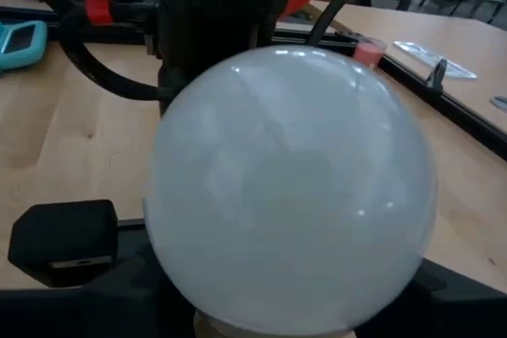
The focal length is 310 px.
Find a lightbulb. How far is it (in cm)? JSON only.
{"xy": [291, 191], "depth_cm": 5.6}
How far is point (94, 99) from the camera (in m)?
0.343
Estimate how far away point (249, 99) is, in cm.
6.2
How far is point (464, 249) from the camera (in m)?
0.254
